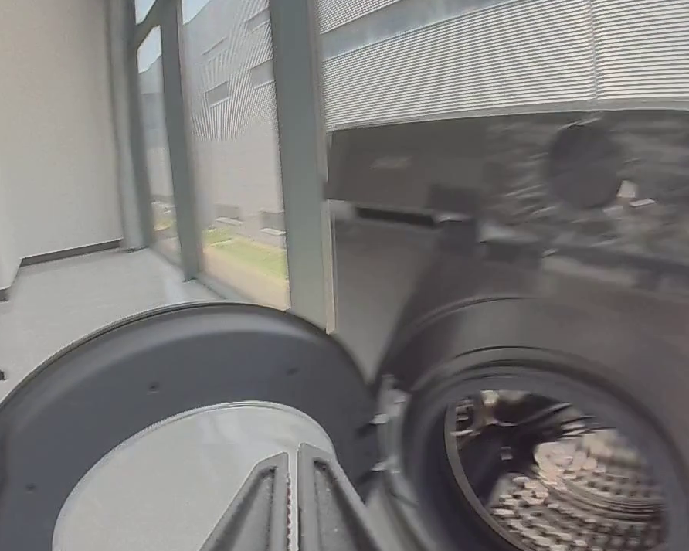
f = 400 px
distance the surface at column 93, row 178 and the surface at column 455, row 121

Straight line: 4.115m.

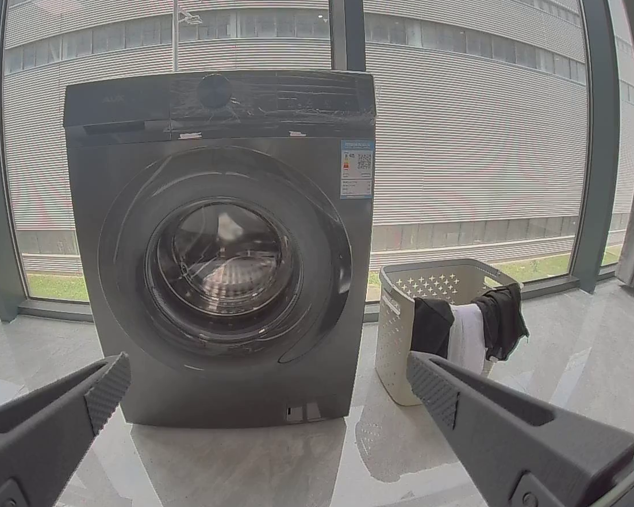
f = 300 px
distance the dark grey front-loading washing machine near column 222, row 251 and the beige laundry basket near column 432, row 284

Straight line: 0.701m.

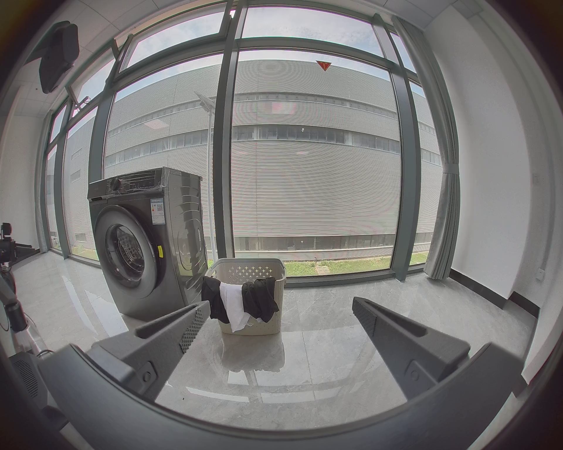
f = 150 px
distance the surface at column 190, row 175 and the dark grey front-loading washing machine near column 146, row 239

Straight line: 0.416m.

